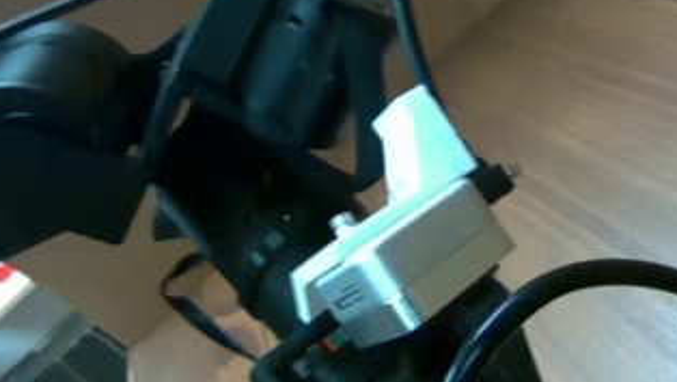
pixel (158, 42) camera range:
0.87 m
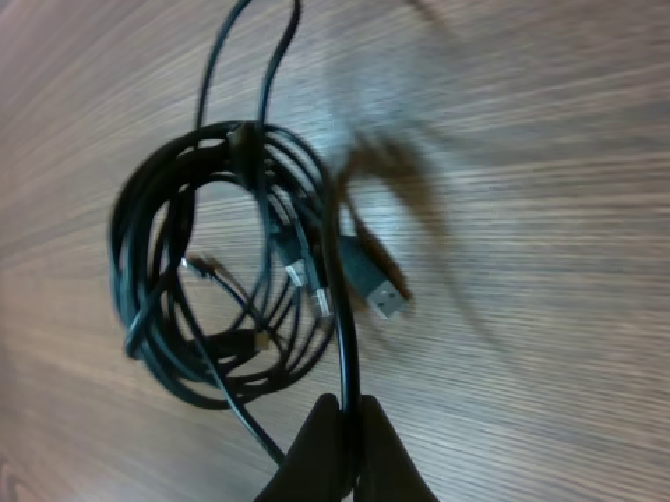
pixel (289, 269) camera range:
0.21 m
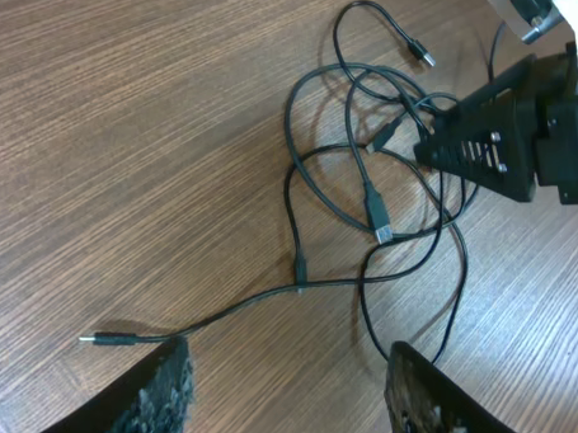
pixel (43, 28) camera range:
0.25 m
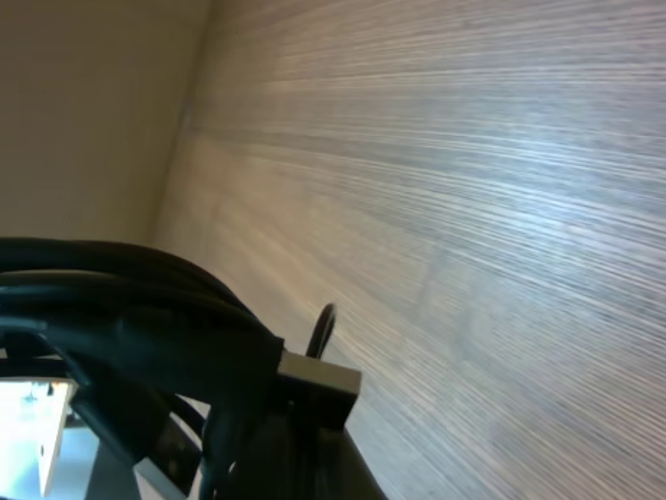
pixel (54, 422) camera range:
1.93 m
